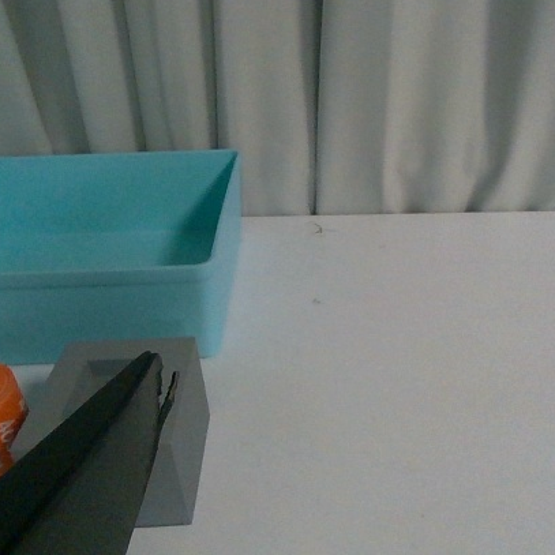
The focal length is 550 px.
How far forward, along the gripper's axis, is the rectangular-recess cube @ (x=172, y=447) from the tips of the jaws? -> 12.8 centimeters from the fingertips.
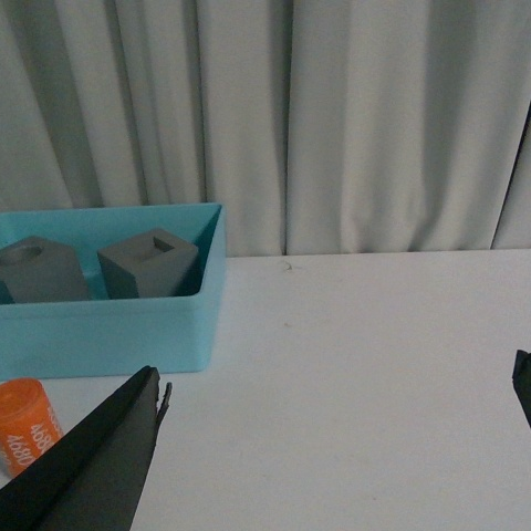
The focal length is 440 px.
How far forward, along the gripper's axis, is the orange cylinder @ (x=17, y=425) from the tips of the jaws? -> 14.9 centimeters from the fingertips.
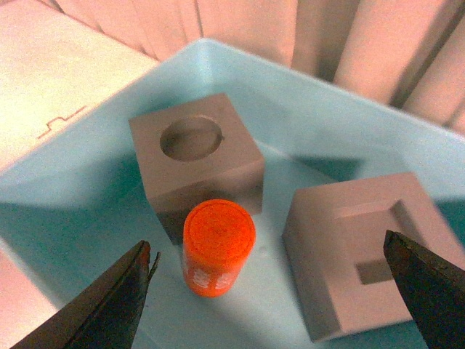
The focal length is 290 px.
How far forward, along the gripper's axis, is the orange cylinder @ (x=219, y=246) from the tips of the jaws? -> 5.1 centimeters from the fingertips.
